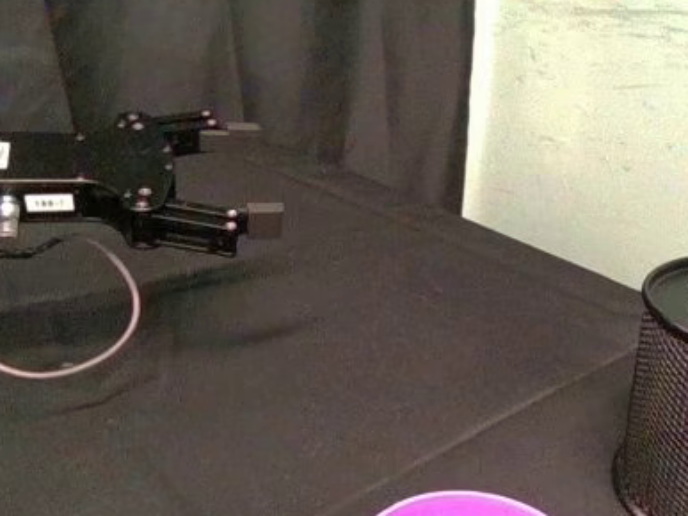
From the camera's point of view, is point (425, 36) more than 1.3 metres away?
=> no
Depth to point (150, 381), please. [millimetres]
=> 397 millimetres
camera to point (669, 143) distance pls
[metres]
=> 0.76 metres
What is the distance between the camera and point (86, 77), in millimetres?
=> 783 millimetres
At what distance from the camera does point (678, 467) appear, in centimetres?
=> 26 centimetres
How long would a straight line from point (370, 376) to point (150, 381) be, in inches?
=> 5 inches
